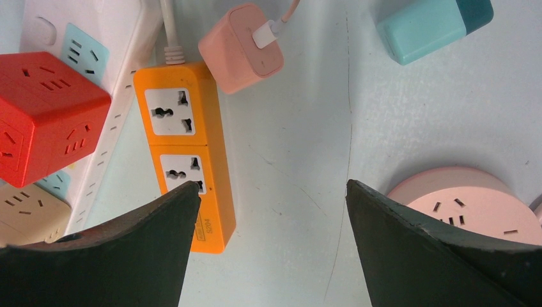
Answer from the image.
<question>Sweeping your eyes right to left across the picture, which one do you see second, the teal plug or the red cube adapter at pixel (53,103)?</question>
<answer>the red cube adapter</answer>
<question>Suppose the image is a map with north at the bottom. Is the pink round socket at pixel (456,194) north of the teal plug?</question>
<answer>yes</answer>
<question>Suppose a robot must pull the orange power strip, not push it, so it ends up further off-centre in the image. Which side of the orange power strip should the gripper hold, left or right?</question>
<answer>left</answer>
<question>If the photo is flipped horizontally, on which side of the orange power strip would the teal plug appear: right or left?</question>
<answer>left</answer>
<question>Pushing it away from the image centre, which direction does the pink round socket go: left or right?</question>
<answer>right</answer>
